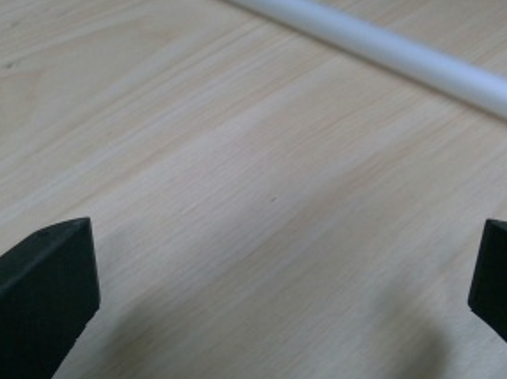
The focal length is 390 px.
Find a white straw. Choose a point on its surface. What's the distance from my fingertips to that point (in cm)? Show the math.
Where the fingertips would meet: pixel (285, 227), depth ≈ 11.2 cm
White straw: pixel (444, 77), depth ≈ 14.3 cm
Forward = object depth − fingertip depth = 14.3 − 11.2 = 3.1 cm
Right of the fingertips ≈ 6.3 cm
Down from the fingertips ≈ -5.5 cm
Total distance = √(forward² + right² + down²) = √(3.1² + 6.3² + (-5.5)²) = 8.9 cm
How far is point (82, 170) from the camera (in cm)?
12.7
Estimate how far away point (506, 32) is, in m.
0.163
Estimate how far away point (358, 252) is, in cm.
11.5
